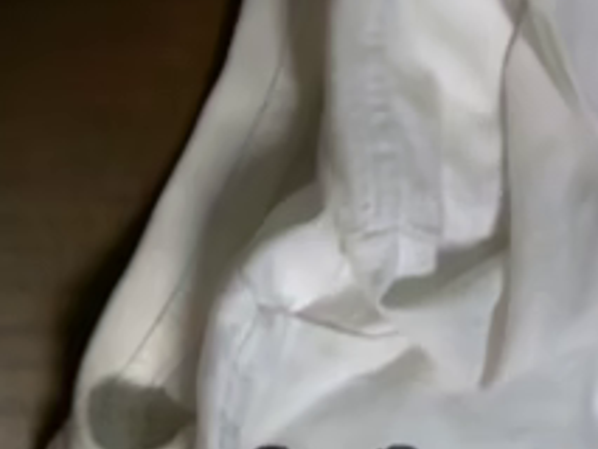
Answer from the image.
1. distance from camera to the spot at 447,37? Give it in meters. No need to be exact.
0.18
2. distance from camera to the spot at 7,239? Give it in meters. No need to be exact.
0.17
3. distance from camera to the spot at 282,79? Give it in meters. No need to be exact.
0.19
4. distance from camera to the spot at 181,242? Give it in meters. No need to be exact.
0.19
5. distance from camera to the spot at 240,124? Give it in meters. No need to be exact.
0.19
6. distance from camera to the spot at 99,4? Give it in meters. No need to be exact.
0.17
